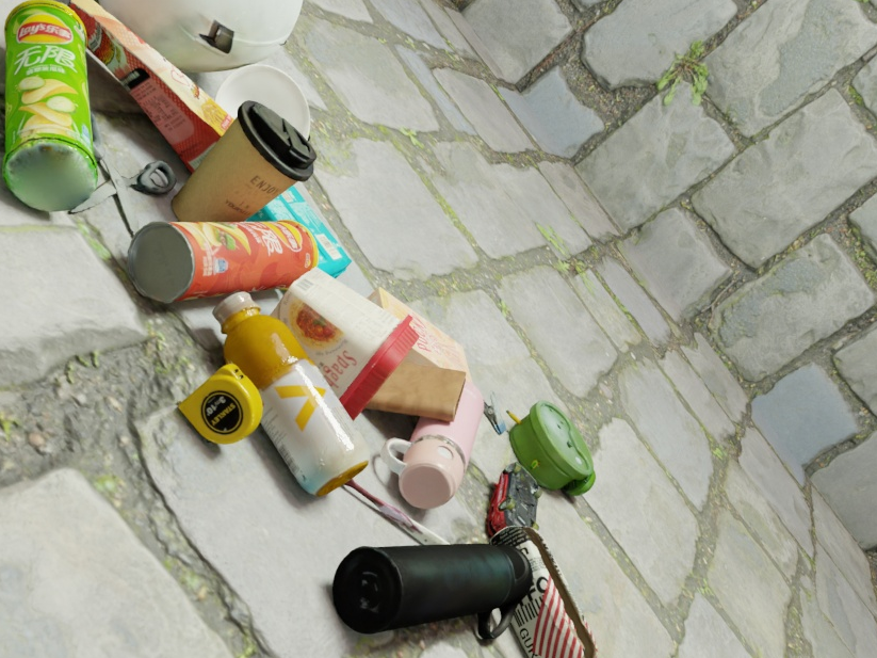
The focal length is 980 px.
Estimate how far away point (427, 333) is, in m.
1.18
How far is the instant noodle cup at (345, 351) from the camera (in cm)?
93.9
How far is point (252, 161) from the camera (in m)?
0.90
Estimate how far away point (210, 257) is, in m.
0.88
